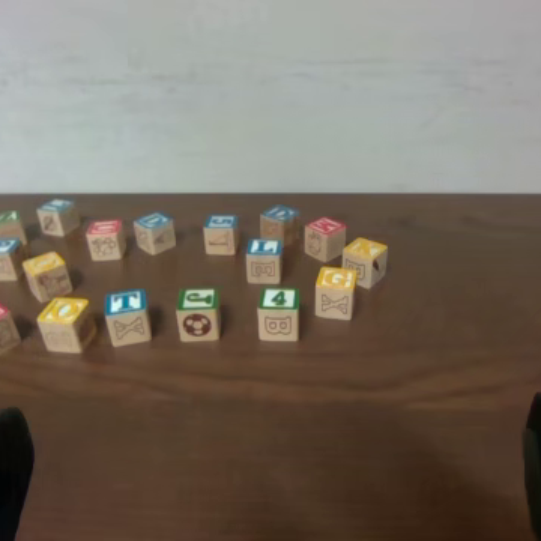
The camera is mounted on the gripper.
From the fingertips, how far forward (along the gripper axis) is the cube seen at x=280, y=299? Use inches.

around 10.1 inches

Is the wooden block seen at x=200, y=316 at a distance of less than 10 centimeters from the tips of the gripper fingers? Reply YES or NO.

NO

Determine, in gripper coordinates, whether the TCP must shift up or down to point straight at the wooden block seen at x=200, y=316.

down

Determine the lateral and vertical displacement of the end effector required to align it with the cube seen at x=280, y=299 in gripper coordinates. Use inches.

0.3 inches right and 4.1 inches down

